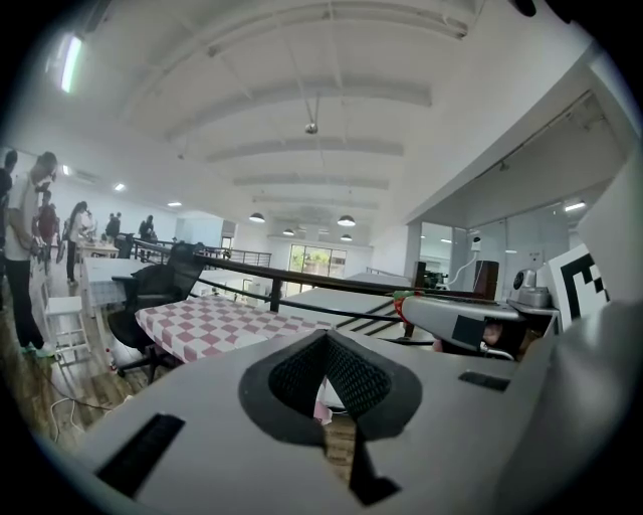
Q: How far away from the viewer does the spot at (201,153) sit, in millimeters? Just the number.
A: 2899
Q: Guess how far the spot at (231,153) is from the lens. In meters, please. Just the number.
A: 3.110
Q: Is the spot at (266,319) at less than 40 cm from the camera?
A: No
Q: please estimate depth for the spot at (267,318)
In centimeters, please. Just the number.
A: 83.0
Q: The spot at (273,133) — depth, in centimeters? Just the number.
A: 260.4
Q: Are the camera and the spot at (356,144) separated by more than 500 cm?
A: No
